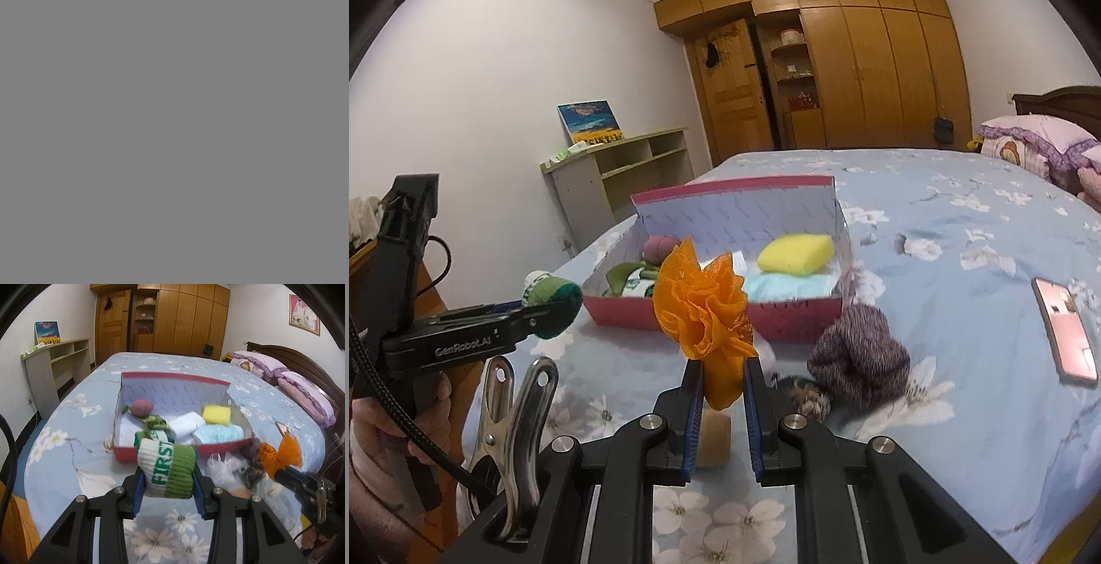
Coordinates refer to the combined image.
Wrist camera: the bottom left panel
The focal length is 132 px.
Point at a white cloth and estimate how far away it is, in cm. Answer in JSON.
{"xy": [188, 426], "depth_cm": 26.8}
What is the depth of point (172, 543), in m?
0.13
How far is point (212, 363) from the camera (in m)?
1.15
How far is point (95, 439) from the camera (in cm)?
23.2
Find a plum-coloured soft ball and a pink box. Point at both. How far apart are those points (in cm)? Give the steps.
Plum-coloured soft ball: at (142, 408), depth ~ 27.5 cm
Pink box: at (124, 454), depth ~ 19.5 cm
Gap across the image ~ 8.6 cm
Depth gap = 27.5 - 19.5 = 8.0 cm
Straight-line distance = sqrt(gap across the image**2 + depth gap**2) = sqrt(8.6**2 + 8.0**2) = 11.7 cm
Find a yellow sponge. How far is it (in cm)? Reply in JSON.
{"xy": [216, 414], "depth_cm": 29.7}
